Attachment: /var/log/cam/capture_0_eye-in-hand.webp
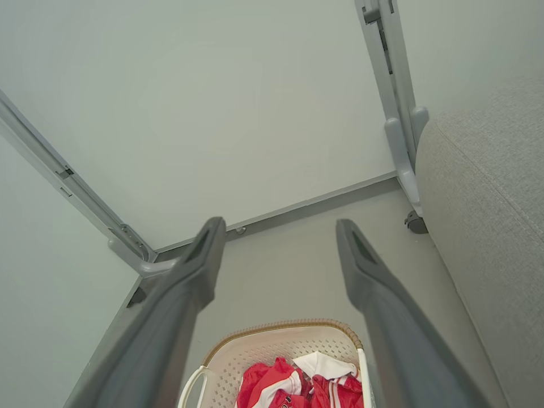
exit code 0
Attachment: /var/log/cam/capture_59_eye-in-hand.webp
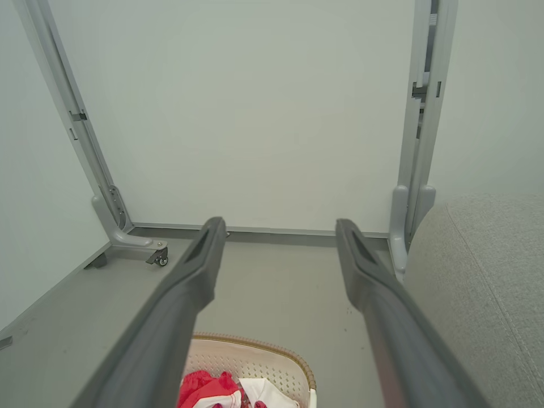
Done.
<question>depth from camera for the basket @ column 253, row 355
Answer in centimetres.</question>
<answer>48.7 cm.</answer>
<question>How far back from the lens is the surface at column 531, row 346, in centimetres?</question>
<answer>24.6 cm.</answer>
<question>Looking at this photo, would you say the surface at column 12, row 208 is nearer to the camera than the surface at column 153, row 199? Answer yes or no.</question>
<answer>Yes.</answer>
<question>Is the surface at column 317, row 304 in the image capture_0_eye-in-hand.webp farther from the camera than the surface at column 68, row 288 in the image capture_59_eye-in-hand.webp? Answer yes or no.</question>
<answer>No.</answer>
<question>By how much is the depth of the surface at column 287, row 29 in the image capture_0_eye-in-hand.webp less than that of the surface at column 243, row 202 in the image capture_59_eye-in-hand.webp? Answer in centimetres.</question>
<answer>28.2 cm.</answer>
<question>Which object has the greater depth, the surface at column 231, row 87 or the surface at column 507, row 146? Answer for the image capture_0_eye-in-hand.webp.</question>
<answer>The surface at column 231, row 87.</answer>
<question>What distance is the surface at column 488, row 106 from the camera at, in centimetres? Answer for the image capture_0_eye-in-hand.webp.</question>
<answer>37.4 cm.</answer>
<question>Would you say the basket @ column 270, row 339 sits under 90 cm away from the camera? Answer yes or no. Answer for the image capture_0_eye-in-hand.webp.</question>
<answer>Yes.</answer>
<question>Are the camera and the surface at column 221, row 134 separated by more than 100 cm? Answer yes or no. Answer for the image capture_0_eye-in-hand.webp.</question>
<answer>No.</answer>
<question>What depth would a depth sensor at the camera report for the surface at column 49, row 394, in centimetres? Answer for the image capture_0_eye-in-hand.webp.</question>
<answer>64.1 cm.</answer>
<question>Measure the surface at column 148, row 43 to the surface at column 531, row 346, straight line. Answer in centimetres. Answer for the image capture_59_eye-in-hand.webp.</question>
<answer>94.1 cm.</answer>
